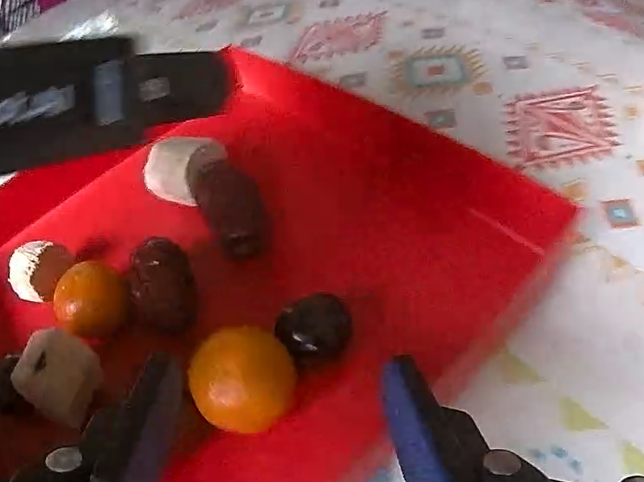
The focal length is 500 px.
Q: When the orange located at (242, 379) is moved to the red tray located at (448, 196), does it go right or left in the photo?
A: Right
Q: Does the red tray located at (448, 196) lie farther from the camera than the orange located at (242, 379), or closer to it?
A: Farther
Q: Does the orange located at (242, 379) measure wider than 6 cm? Write 1 for yes and 0 for no.
A: 0
Q: Does the red tray located at (448, 196) need to move down or up in the image so that it reaches the orange located at (242, 379)?
A: Down
